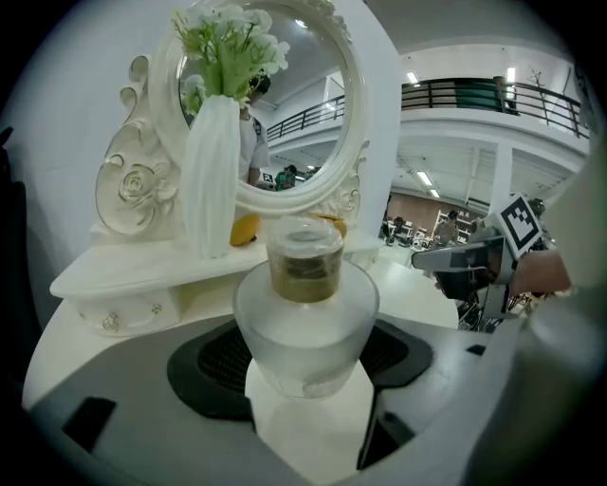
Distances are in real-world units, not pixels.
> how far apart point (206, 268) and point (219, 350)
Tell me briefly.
Straight line: 0.12 m.
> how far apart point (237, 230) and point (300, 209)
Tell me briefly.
Straight line: 0.16 m.
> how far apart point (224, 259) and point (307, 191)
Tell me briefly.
Straight line: 0.24 m.
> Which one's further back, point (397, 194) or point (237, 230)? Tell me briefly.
Farther: point (397, 194)
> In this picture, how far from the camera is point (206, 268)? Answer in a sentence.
It's about 0.16 m away.
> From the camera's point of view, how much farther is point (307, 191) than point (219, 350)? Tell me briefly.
0.26 m more distance.
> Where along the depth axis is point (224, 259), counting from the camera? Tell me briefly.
Maybe 0.18 m.
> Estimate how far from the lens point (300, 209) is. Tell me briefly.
Maybe 0.34 m.
